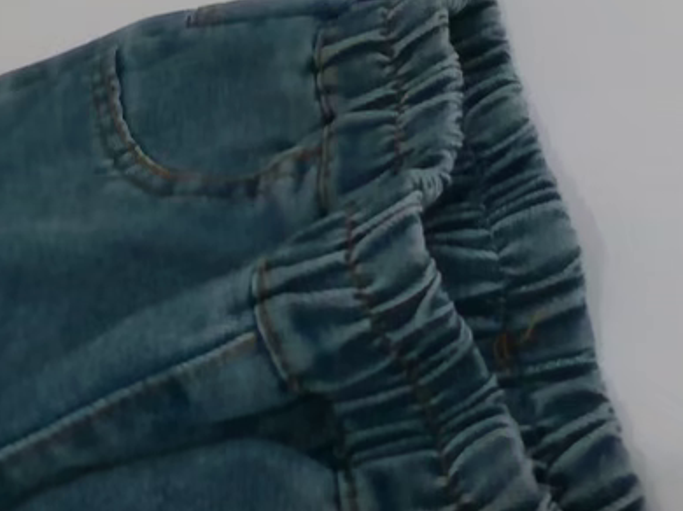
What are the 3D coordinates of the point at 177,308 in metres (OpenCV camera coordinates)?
(-0.041, 0.013, 0.263)

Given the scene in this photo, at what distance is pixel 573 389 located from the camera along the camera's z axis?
0.785 ft

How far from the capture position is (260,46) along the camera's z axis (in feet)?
1.072

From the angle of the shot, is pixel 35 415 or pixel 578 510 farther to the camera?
pixel 35 415

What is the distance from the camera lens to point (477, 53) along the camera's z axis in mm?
297

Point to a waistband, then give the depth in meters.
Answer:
[450, 338], 0.240 meters

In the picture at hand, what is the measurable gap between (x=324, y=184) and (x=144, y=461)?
0.086 metres

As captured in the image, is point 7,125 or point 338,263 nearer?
point 338,263

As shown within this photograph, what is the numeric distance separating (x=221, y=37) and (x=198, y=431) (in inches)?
5.41

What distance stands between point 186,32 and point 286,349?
0.143 metres

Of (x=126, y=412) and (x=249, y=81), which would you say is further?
(x=249, y=81)

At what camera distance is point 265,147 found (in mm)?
311

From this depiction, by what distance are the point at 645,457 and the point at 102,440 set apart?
13.0 cm

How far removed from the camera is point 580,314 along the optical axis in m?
0.246

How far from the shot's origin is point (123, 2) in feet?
1.261

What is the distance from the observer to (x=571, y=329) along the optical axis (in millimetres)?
245

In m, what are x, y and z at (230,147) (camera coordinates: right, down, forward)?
(-0.034, -0.033, 0.320)

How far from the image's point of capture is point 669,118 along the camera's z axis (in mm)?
269
